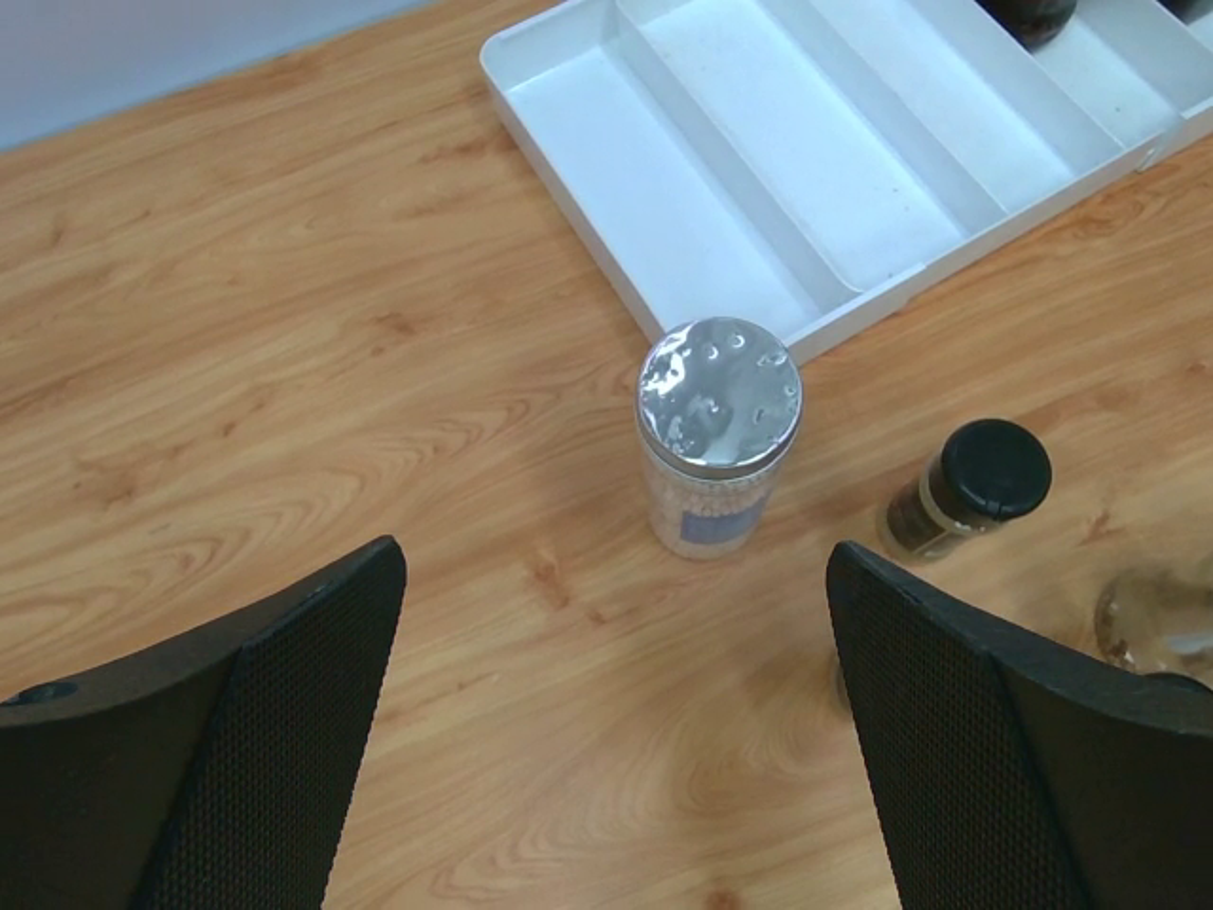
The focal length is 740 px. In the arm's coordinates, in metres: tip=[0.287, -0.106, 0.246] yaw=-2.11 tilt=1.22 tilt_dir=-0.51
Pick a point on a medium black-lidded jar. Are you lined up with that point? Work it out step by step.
Medium black-lidded jar: at (992, 473)
Going straight down, the gripper lands at: (657, 667)
Offset right in the picture ≈ 0.132 m
Offset up in the picture ≈ 0.062 m
Picture right, in the arm's axes = (cos(yaw), sin(yaw)) = (cos(-2.11), sin(-2.11)) = (-0.513, -0.858)
Picture up, in the arm's axes = (-sin(yaw), cos(yaw)) = (0.858, -0.513)
Move = offset right * picture right + offset up * picture up = 0.132 * (-0.513, -0.858) + 0.062 * (0.858, -0.513) = (-0.015, -0.145) m
New position = tip + move = (0.287, -0.106) + (-0.015, -0.145) = (0.272, -0.251) m
Length of the move = sqrt((-0.015)^2 + (-0.145)^2) = 0.146 m
Lined up (within 0.02 m)? 0.146 >= 0.02, so no
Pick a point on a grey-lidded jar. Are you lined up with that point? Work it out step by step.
Grey-lidded jar: at (717, 389)
Going straight down, the gripper lands at: (657, 667)
Offset right in the picture ≈ 0.027 m
Offset up in the picture ≈ 0.078 m
Picture right, in the arm's axes = (cos(yaw), sin(yaw)) = (cos(-2.11), sin(-2.11)) = (-0.513, -0.858)
Picture up, in the arm's axes = (-sin(yaw), cos(yaw)) = (0.858, -0.513)
Move = offset right * picture right + offset up * picture up = 0.027 * (-0.513, -0.858) + 0.078 * (0.858, -0.513) = (0.053, -0.063) m
New position = tip + move = (0.287, -0.106) + (0.053, -0.063) = (0.340, -0.169) m
Length of the move = sqrt(0.053^2 + (-0.063)^2) = 0.082 m
Lined up (within 0.02 m)? 0.082 >= 0.02, so no
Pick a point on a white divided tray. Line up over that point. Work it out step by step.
White divided tray: at (785, 165)
Going straight down, the gripper lands at: (657, 667)
Offset right in the picture ≈ 0.084 m
Offset up in the picture ≈ 0.295 m
Picture right, in the arm's axes = (cos(yaw), sin(yaw)) = (cos(-2.11), sin(-2.11)) = (-0.513, -0.858)
Picture up, in the arm's axes = (-sin(yaw), cos(yaw)) = (0.858, -0.513)
Move = offset right * picture right + offset up * picture up = 0.084 * (-0.513, -0.858) + 0.295 * (0.858, -0.513) = (0.210, -0.223) m
New position = tip + move = (0.287, -0.106) + (0.210, -0.223) = (0.497, -0.329) m
Length of the move = sqrt(0.210^2 + (-0.223)^2) = 0.306 m
Lined up before the move (within 0.02 m)? 0.306 >= 0.02, so no
